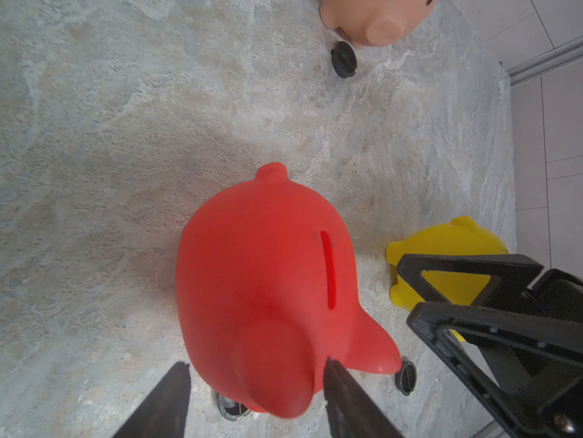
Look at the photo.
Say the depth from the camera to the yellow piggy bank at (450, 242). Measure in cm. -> 26.8cm
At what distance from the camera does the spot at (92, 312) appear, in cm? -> 12.5cm
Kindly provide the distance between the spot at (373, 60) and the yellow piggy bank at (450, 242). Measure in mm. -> 221mm
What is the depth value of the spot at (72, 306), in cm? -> 11.9cm
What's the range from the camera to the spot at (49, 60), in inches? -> 4.8in
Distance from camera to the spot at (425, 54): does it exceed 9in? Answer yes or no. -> yes
